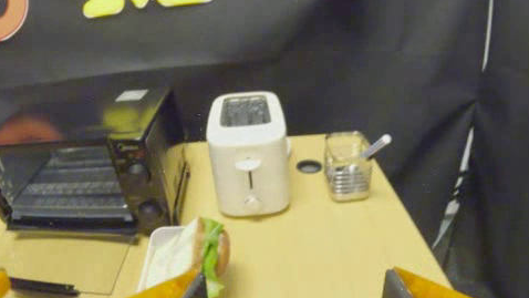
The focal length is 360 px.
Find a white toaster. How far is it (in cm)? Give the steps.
Pixel: (248, 140)
Opposite edges: (210, 159), (289, 147)
Size in the image = sqrt((289 - 210)**2 + (159 - 147)**2) = 80 px
Physical size ~ 12.2 cm
Depth = focal length * physical size / size in the image = 360 * 12.2 / 80 = 54.9 cm
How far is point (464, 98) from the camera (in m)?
0.93
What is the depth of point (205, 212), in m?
0.60
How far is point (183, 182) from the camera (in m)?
0.65
